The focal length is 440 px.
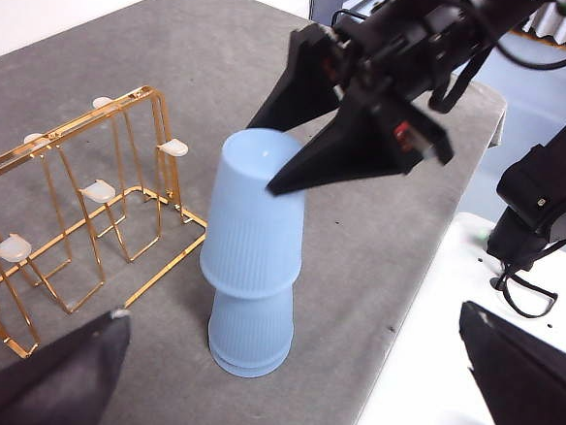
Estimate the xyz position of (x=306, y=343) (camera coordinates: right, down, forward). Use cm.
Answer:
(2.5, 13.5, 45.6)

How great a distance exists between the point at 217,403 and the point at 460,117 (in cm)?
64.3

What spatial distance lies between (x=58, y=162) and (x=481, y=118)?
27.51 inches

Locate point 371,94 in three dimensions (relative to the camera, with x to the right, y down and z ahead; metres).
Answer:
(0.052, -0.070, 0.258)

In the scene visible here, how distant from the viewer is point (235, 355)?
409mm

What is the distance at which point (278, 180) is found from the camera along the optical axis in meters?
0.276

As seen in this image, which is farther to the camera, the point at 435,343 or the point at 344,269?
the point at 344,269

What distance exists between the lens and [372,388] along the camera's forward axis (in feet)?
1.415

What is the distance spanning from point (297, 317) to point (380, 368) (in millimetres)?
99

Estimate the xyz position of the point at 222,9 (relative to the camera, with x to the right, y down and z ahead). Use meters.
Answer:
(-0.137, -0.462, 1.007)

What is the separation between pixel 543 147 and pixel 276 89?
30.7cm

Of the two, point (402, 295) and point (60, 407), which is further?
point (402, 295)

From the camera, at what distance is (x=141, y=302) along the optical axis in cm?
47.3

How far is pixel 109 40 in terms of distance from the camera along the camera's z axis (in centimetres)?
85.8

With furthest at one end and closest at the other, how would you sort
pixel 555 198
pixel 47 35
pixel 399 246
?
pixel 47 35 > pixel 399 246 > pixel 555 198

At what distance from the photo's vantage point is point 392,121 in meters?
0.254

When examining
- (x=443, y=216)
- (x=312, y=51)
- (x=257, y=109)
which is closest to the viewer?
(x=312, y=51)

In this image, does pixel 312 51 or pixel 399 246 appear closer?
pixel 312 51

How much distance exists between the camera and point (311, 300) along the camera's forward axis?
0.493 meters

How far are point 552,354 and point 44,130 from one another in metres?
0.710

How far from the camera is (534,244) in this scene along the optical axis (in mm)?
506

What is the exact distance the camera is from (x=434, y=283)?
1.731 ft

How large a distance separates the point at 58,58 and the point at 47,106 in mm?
149
